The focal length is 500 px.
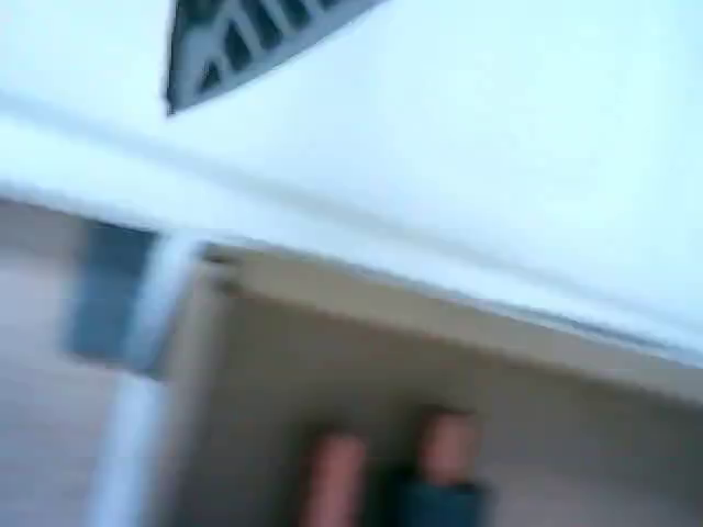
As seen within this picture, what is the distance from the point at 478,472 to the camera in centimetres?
20.4
